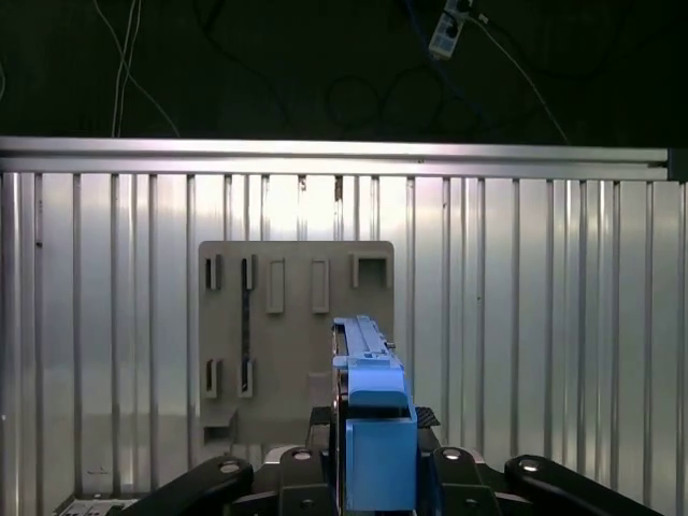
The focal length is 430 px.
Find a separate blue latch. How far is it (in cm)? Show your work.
Pixel: (381, 421)
Edge pixels: (347, 416), (414, 410)
Size in the image = √((414 − 347)² + (416 − 410)²) = 67 px
Physical size ≈ 2.0 cm
Distance from the camera = focal length × physical size ÷ size in the image = 430 × 2.0 ÷ 67 = 12.8 cm
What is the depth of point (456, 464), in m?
0.107
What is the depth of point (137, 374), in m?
0.456
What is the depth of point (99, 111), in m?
1.278
